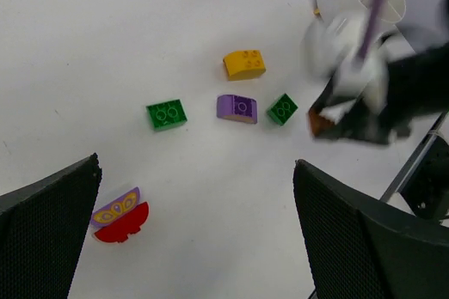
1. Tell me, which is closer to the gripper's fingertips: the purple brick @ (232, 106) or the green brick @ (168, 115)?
The green brick.
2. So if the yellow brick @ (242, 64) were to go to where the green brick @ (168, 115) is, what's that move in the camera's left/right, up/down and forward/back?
0.100 m to the left, then 0.076 m down, then 0.058 m back.
